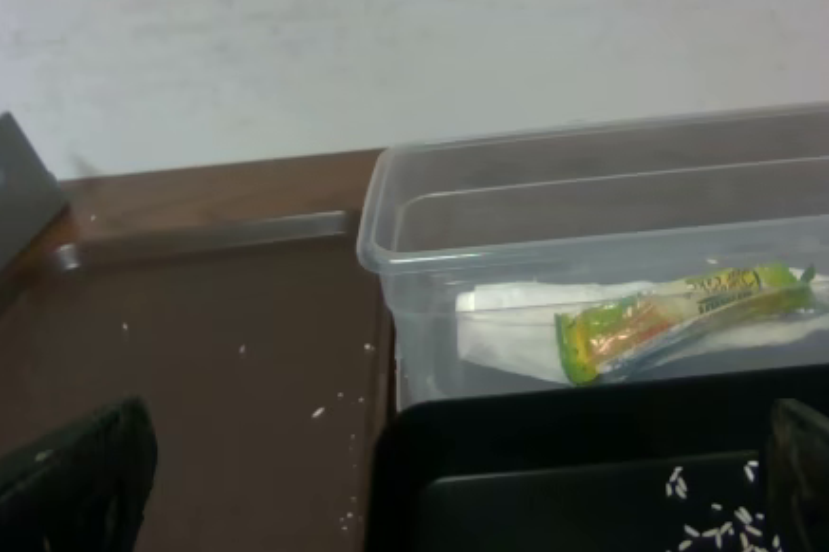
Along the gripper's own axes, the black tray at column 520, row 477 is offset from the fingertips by 3.2 centimeters to the right, 15.0 centimeters down and 13.7 centimeters forward.
